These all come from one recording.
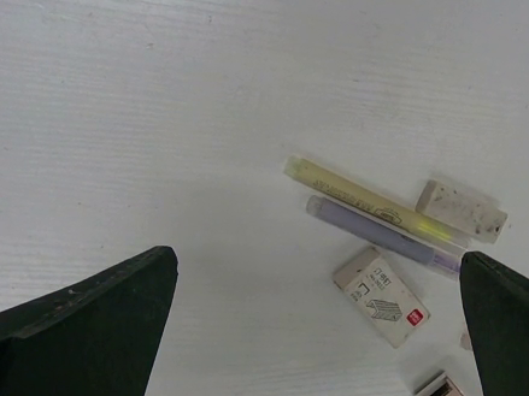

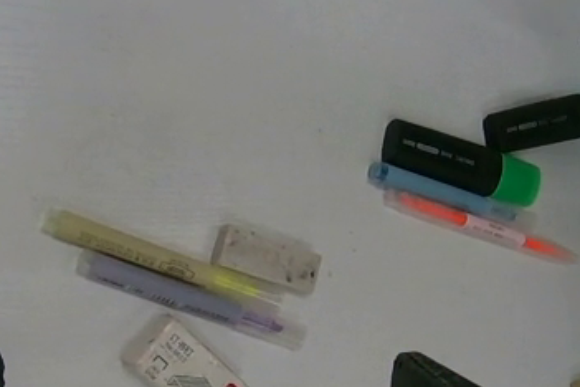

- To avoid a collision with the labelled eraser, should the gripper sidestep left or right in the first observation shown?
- Left
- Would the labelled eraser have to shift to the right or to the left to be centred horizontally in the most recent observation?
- Right
